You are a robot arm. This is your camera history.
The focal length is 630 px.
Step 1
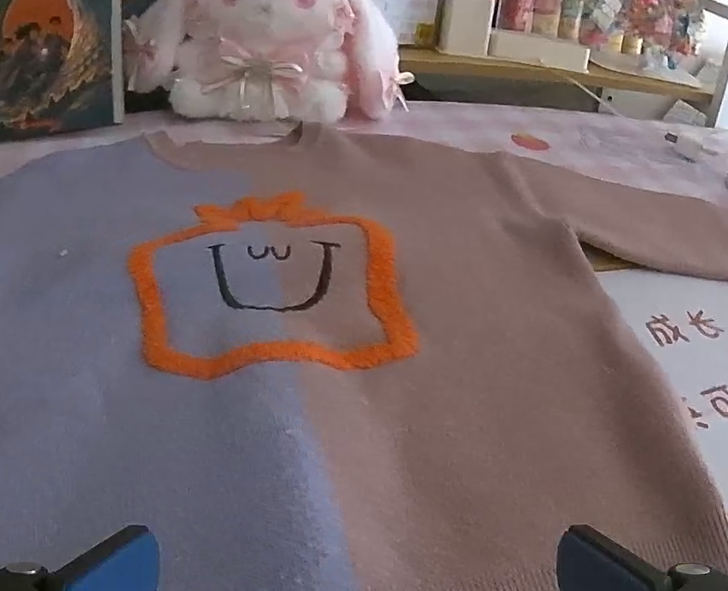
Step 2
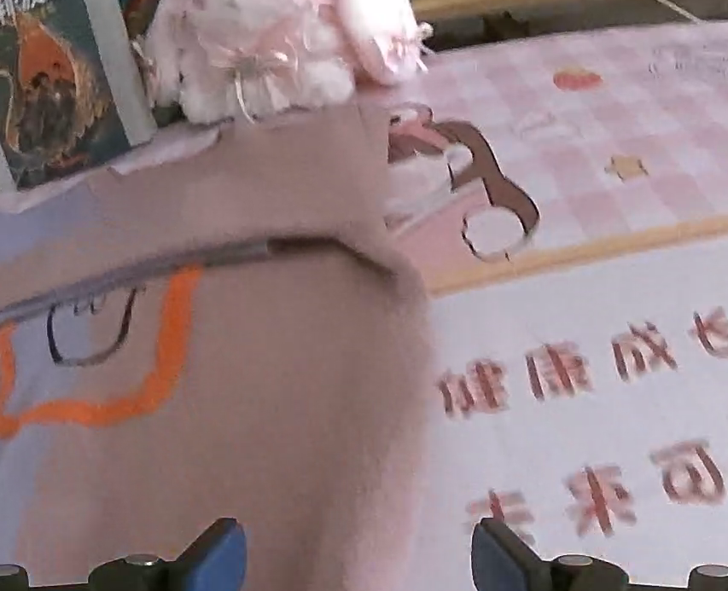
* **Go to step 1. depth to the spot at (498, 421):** 26.7 centimetres.
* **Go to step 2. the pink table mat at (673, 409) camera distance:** 22.2 centimetres.
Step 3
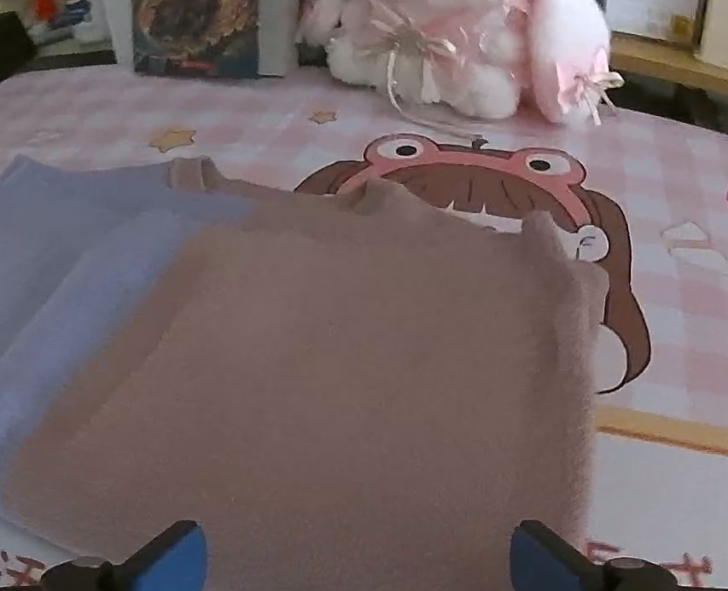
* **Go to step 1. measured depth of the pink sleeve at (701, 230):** 45.3 centimetres.
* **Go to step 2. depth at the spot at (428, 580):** 19.8 centimetres.
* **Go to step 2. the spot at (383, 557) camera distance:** 20.0 centimetres.
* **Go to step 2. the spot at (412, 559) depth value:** 20.6 centimetres.
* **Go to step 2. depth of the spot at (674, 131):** 36.8 centimetres.
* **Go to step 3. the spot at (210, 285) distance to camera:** 28.6 centimetres.
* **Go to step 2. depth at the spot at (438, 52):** 55.0 centimetres.
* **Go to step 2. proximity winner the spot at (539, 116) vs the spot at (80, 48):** The spot at (539, 116).
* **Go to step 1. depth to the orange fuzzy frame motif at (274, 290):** 32.2 centimetres.
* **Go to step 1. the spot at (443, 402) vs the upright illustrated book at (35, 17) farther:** The upright illustrated book at (35, 17).
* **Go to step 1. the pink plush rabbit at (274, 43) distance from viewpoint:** 50.5 centimetres.
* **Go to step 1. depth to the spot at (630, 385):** 28.5 centimetres.
